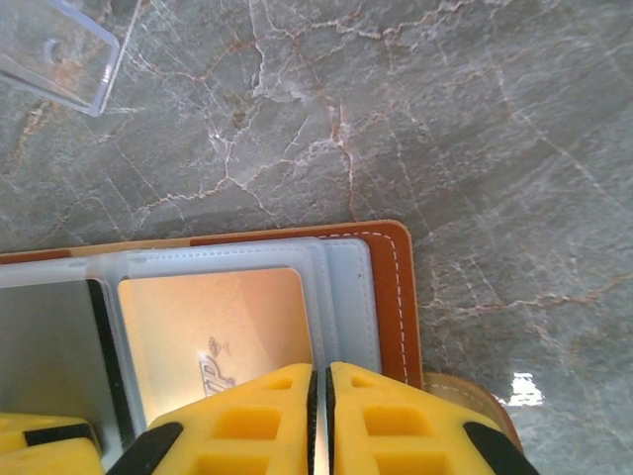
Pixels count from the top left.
Q1. depth from camera for the surface at column 346, row 431
A1. It's roughly 6.1 cm from the lens.

Q2. Could you estimate how far the open card holder @ column 396, row 298 is from the camera?
A2. Approximately 9.4 cm.

Q3. How far into the scene is the surface at column 527, row 87, counting from the camera?
A3. Roughly 8.5 cm from the viewpoint.

Q4. Is the surface at column 288, row 336 nearer than 7 cm to the camera or not?
A4. Nope.

Q5. How far back from the lens is the surface at column 280, row 251?
A5. Somewhere near 9.1 cm.

